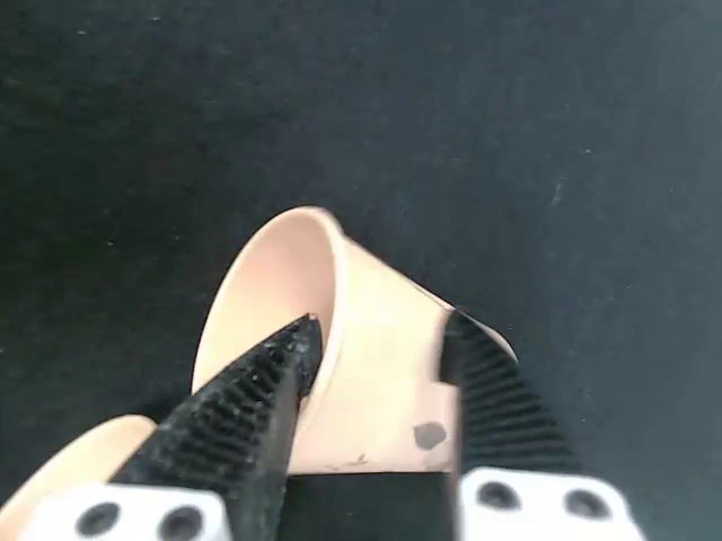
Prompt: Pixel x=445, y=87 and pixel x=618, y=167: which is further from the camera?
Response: pixel x=618, y=167

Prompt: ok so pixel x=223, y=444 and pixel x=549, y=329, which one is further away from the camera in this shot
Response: pixel x=549, y=329

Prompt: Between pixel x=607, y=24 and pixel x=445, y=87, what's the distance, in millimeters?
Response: 95

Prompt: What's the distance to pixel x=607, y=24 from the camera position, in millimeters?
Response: 236

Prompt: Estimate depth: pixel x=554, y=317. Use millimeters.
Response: 234

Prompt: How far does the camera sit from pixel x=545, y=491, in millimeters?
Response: 78

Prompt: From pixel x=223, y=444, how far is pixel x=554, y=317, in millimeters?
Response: 181

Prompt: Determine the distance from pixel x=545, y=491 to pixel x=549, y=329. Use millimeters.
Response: 166

